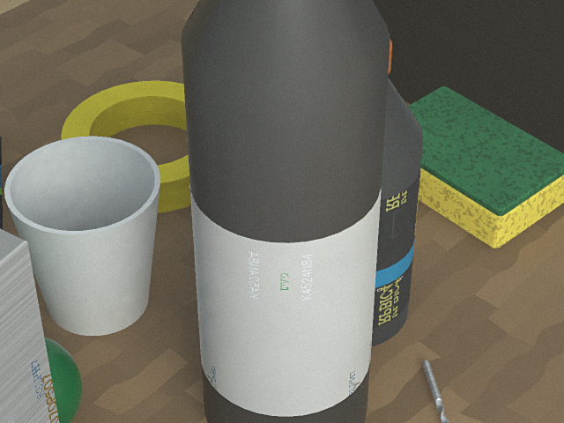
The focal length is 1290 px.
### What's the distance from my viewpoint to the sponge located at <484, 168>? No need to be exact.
79 cm.

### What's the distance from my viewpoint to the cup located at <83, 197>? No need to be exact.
74 cm.

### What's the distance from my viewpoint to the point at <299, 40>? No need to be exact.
50 cm.

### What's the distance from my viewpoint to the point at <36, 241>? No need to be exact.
68 cm.

